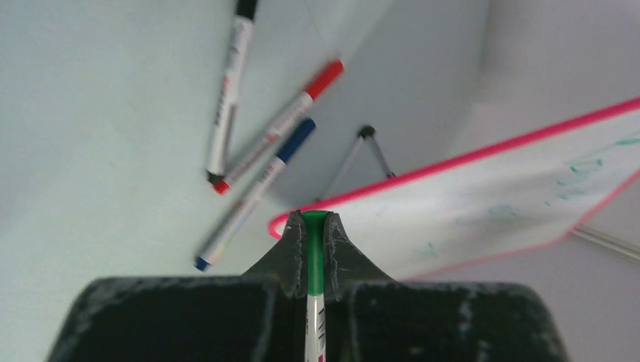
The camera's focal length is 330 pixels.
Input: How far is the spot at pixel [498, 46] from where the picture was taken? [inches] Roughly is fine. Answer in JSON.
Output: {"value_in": 23}
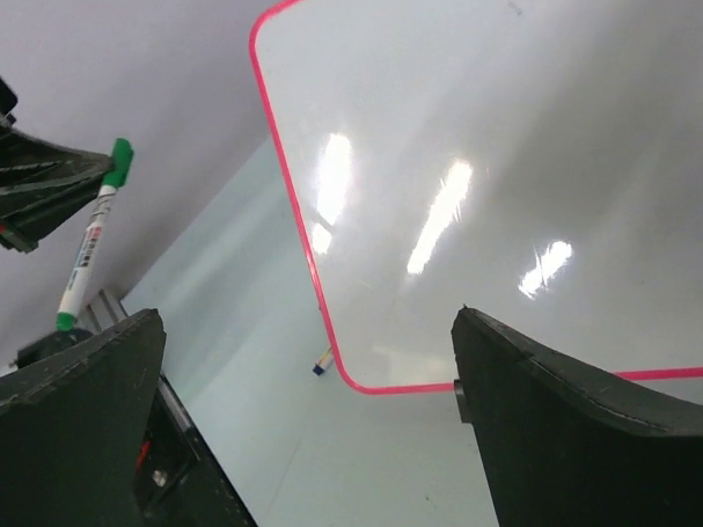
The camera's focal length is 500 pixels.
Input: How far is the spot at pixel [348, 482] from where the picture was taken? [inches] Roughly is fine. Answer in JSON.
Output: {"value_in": 15}
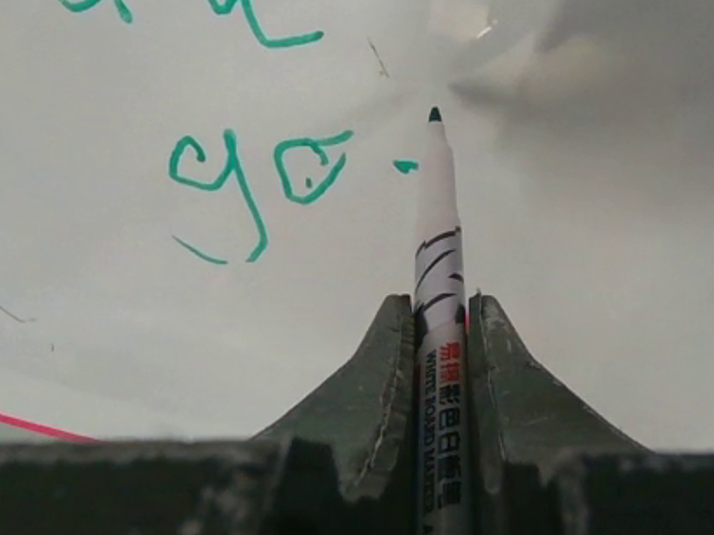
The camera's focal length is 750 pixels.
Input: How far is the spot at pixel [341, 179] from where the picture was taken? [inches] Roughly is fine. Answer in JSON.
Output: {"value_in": 9}
